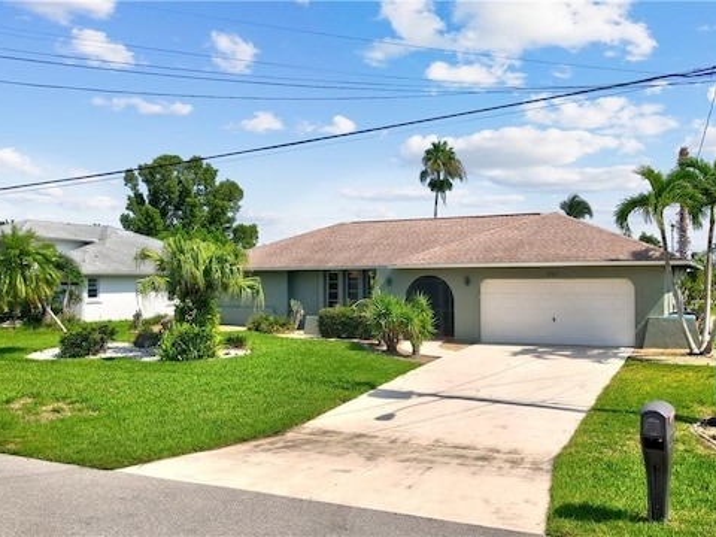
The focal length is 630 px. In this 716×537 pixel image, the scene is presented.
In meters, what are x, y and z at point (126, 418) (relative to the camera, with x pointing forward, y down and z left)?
(10.01, 2.36, 3.65)

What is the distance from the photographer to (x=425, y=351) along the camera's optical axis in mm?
17491

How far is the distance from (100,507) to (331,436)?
12.4 ft

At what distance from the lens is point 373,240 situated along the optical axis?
81.1ft

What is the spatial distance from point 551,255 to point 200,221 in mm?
36338

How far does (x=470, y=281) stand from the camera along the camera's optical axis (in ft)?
65.0

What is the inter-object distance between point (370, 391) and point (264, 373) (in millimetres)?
2611

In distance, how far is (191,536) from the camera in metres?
5.38

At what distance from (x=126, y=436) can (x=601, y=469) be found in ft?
20.7

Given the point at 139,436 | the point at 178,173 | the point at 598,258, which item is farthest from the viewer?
the point at 178,173

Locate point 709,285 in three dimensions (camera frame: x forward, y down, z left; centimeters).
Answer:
(1560, 43, -881)

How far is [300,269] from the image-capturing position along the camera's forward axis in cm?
2304

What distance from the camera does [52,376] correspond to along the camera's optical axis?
13738 mm

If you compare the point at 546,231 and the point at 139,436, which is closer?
the point at 139,436

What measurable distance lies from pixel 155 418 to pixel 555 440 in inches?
239

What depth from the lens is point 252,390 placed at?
12.1 m

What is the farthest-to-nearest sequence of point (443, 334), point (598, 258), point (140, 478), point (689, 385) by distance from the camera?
point (443, 334)
point (598, 258)
point (689, 385)
point (140, 478)

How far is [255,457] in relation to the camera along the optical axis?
809 cm

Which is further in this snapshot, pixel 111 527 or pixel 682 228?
pixel 682 228

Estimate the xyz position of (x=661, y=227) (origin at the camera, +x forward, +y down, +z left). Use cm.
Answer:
(1541, -101, -751)

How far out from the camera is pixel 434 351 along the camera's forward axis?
17.5m

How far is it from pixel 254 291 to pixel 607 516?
42.4ft

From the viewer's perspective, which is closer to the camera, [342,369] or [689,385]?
[689,385]
